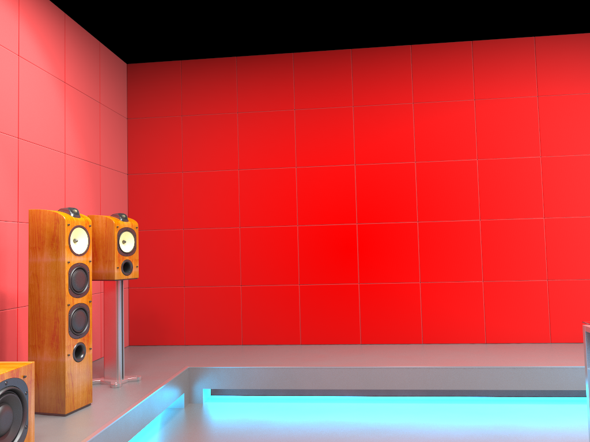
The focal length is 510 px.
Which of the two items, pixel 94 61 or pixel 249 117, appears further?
pixel 249 117

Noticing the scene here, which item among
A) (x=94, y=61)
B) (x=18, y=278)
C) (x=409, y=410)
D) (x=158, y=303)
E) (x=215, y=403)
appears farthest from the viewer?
(x=158, y=303)

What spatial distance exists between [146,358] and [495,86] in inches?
139

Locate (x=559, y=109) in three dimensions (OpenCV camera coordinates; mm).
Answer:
(2147, -911, 4152)

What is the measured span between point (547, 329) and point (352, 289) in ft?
5.15

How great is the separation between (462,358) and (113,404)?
2.32 metres

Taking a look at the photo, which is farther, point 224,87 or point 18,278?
point 224,87

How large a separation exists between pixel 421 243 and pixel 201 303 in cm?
192

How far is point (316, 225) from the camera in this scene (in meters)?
4.32

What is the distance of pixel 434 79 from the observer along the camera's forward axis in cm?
427

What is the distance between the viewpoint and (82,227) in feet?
8.84

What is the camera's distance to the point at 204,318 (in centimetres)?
437

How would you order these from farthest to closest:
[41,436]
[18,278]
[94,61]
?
[94,61] > [18,278] > [41,436]

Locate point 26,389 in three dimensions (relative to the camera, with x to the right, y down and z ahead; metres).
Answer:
(-1.09, 0.68, 2.07)

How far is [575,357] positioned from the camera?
3.54m

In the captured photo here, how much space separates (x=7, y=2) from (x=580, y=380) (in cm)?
420

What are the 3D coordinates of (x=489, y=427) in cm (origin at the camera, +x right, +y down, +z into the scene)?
(112, 119, 293)

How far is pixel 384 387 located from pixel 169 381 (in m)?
1.40

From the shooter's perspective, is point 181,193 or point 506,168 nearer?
point 506,168

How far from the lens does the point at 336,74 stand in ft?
14.3

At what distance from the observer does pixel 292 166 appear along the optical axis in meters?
4.37

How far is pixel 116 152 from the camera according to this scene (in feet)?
14.1

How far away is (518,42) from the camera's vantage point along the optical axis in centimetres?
422
